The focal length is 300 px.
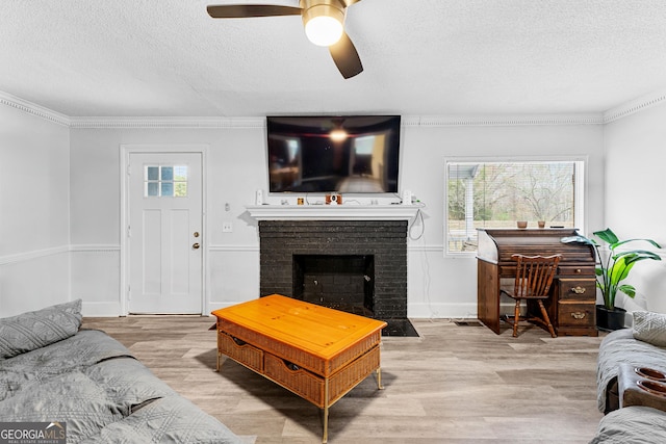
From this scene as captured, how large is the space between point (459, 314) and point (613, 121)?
9.19 ft

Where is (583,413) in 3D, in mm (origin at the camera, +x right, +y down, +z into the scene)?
(1601, 1225, 1948)

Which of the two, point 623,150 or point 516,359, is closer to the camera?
point 516,359

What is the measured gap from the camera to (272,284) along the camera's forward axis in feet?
11.9

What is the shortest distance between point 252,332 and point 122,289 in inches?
101

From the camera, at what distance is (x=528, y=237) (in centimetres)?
330

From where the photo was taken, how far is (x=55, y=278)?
3533mm

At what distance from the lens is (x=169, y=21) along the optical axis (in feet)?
5.98

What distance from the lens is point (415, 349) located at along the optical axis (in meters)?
2.82

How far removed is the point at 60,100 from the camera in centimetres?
312

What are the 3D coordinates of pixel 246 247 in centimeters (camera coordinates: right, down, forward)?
(-107, 32, 374)

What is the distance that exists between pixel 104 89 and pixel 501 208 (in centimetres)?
443

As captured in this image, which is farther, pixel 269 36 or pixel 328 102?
pixel 328 102

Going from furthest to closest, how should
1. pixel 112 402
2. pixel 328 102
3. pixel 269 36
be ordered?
pixel 328 102 > pixel 269 36 > pixel 112 402

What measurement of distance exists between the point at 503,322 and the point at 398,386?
1.92 meters

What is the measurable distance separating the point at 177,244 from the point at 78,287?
1.33 m

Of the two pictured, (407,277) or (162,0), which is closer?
(162,0)

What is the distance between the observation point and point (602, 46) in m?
2.08

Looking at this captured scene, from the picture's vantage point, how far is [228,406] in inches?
79.0

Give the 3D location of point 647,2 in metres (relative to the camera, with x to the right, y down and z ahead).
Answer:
(1.69, -1.18, 1.64)

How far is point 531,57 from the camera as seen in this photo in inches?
88.8

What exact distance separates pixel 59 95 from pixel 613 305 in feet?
20.0

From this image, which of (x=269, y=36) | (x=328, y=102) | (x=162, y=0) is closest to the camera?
(x=162, y=0)
